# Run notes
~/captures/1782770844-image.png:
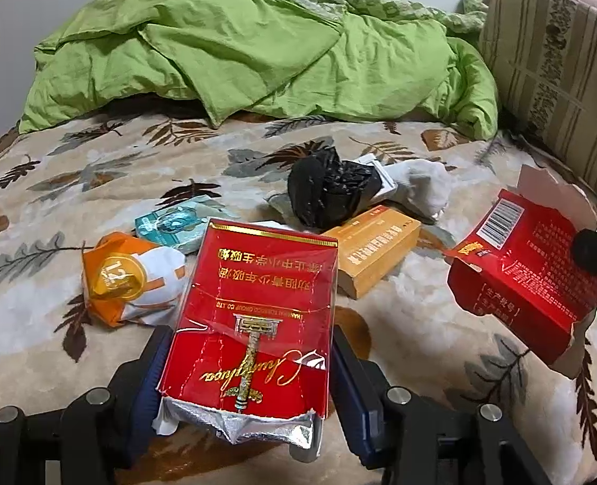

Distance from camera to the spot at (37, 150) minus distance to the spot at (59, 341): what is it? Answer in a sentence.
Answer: The range offset of the spot at (37, 150) beyond the spot at (59, 341) is 10.2 in.
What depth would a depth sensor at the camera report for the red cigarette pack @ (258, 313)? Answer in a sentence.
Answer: The scene depth at the red cigarette pack @ (258, 313) is 4.2 in.
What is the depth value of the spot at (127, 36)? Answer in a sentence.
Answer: In this image, the depth of the spot at (127, 36) is roughly 17.5 in.
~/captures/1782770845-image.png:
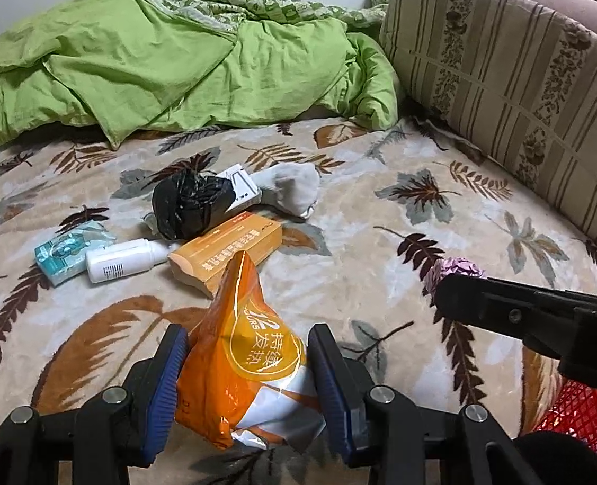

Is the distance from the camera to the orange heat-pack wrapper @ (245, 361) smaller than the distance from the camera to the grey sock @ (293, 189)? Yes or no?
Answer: Yes.
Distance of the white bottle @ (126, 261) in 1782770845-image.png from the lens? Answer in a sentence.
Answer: The white bottle @ (126, 261) in 1782770845-image.png is at a depth of 9.9 in.
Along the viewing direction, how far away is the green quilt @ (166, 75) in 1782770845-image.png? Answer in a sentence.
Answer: The picture puts the green quilt @ (166, 75) in 1782770845-image.png at a depth of 19.8 in.
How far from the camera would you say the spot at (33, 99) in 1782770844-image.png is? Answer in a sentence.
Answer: Seen from the camera, the spot at (33, 99) in 1782770844-image.png lies at a depth of 18.6 in.
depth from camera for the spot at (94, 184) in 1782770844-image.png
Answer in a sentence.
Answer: The range from the camera to the spot at (94, 184) in 1782770844-image.png is 13.0 in.
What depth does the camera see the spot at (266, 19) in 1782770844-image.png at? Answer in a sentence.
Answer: The spot at (266, 19) in 1782770844-image.png is at a depth of 20.1 in.
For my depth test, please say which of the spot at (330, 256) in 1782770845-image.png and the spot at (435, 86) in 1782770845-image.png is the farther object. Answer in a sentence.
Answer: Between the spot at (330, 256) in 1782770845-image.png and the spot at (435, 86) in 1782770845-image.png, the more distant from the lens is the spot at (435, 86) in 1782770845-image.png.
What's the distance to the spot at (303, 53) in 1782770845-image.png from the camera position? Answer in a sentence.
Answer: Seen from the camera, the spot at (303, 53) in 1782770845-image.png lies at a depth of 24.8 in.
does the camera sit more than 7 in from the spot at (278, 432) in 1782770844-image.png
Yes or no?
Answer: No.
